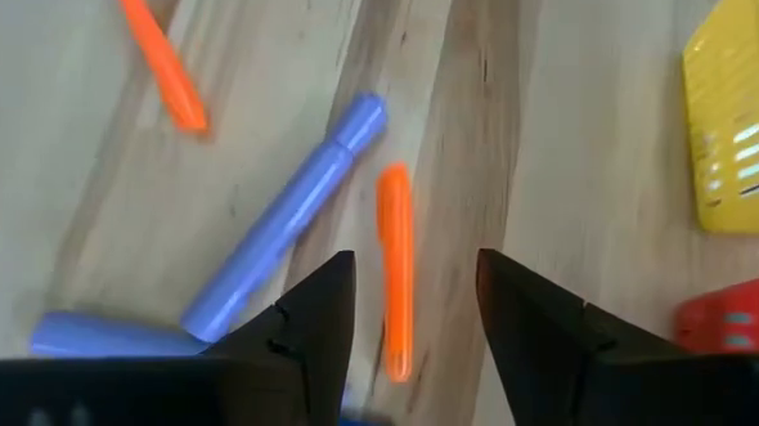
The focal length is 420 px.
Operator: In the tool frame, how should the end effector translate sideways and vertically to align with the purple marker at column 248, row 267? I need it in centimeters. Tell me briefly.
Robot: Go 6 cm left and 3 cm down.
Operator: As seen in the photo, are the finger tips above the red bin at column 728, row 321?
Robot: Yes.
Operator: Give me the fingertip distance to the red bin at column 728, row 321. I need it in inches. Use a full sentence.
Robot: The gap between the jaw tips and the red bin at column 728, row 321 is about 4 in.
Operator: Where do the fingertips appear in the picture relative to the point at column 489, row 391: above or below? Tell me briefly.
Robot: The fingertips appear above the point at column 489, row 391 in the picture.
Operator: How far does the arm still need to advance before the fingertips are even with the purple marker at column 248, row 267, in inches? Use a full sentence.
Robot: The forward offset of the purple marker at column 248, row 267 from the gripper's fingertips along the gripper's pointing direction is 2 in.
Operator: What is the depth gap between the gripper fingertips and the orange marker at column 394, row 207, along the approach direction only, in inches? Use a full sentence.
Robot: Projected onto the approach axis, the distance from the fingertips to the orange marker at column 394, row 207 comes to 3 in.
